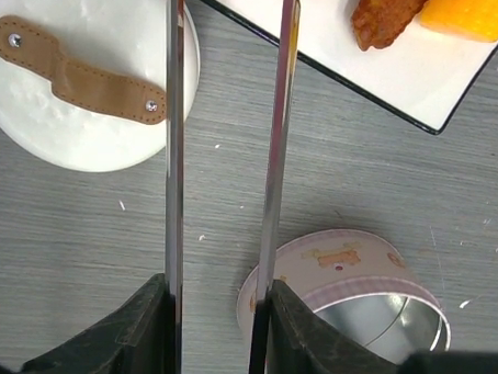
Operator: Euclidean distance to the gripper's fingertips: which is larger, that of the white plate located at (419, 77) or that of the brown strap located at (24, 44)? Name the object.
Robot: The white plate
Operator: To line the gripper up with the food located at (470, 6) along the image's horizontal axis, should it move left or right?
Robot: Right
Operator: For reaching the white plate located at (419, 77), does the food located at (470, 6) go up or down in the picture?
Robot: Down
